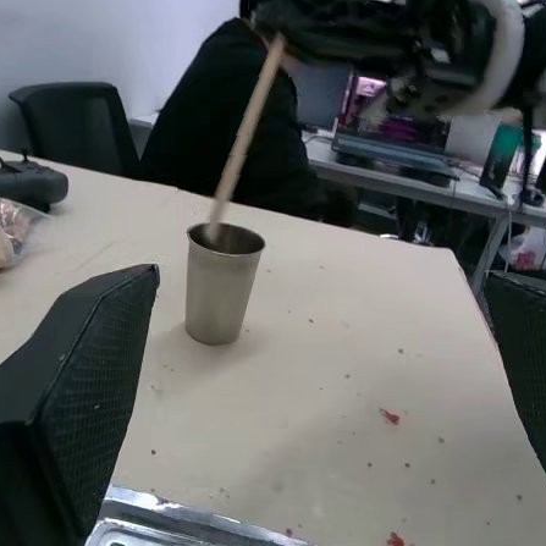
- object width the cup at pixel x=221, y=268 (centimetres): 5
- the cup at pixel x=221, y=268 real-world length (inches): 4
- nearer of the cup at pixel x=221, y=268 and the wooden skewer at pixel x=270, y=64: wooden skewer
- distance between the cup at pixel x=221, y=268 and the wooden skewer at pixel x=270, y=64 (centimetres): 16
